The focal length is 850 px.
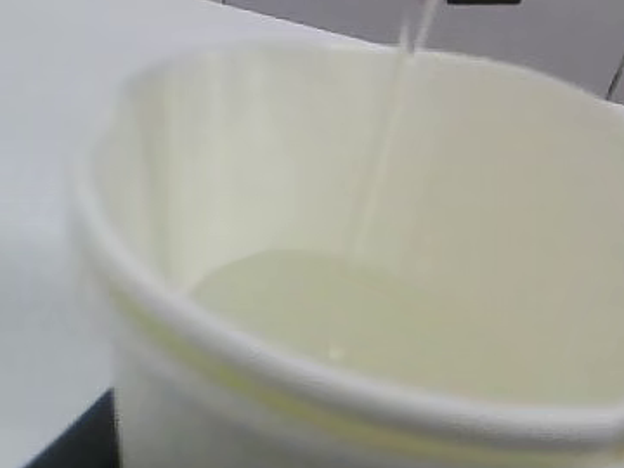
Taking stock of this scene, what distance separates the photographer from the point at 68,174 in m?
0.349

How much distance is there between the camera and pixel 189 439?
2.99 inches

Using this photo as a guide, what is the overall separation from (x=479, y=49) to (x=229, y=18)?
1.344m

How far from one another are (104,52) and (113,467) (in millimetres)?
383

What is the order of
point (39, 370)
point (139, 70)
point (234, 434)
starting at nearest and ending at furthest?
point (234, 434), point (39, 370), point (139, 70)

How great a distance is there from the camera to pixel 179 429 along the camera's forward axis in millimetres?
77

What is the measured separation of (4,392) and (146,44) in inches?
10.12

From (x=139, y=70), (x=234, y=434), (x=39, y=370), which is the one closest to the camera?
(x=234, y=434)

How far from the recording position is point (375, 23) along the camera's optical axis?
1.739 m

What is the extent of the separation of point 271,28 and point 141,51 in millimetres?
93

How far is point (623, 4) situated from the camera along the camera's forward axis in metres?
1.702

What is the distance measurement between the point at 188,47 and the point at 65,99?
93 mm

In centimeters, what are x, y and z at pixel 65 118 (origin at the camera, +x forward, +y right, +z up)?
(38.3, -11.0, 5.2)

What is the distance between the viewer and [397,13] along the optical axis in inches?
67.87

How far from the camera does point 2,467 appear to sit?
232 mm

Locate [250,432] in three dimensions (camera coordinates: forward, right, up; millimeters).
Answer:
(71, -5, -16)

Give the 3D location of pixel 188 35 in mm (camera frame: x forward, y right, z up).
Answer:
(480, -70, 112)

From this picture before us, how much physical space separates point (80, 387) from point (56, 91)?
7.48 inches

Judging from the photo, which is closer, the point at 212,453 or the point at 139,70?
the point at 212,453

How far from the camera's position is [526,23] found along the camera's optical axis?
1736 mm

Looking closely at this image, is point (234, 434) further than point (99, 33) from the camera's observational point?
No

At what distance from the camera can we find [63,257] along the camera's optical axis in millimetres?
306
